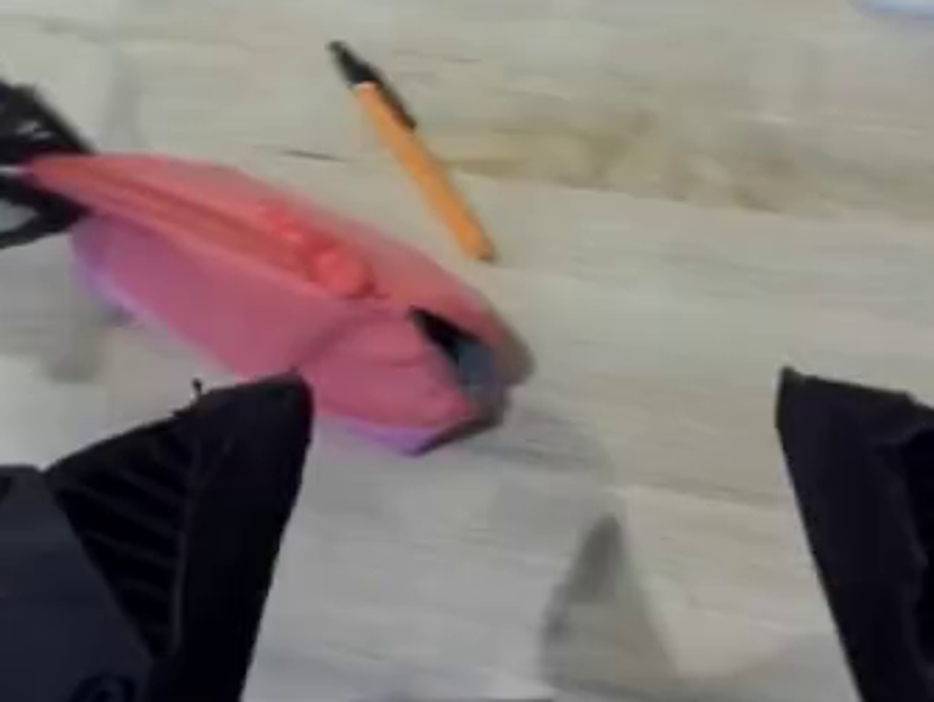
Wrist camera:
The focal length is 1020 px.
| length of the pink pouch | 22.3 cm |
| depth reading for the pink pouch | 40.7 cm |
| the orange pen at (378, 102) camera range | 51.2 cm |
